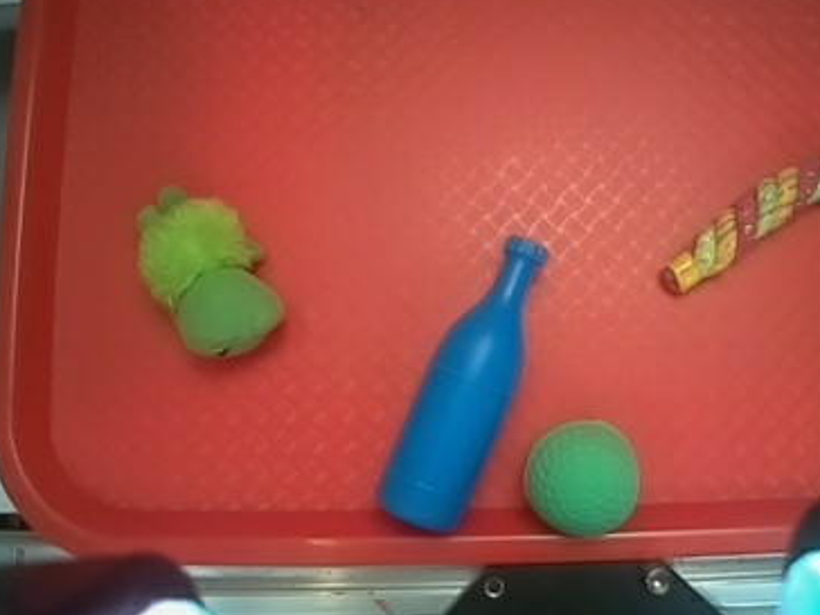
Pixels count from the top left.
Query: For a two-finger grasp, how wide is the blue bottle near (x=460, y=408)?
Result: roughly 3.3 centimetres
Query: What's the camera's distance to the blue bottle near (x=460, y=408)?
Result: roughly 26.3 centimetres
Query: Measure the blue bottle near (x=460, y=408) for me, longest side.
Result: roughly 11.0 centimetres
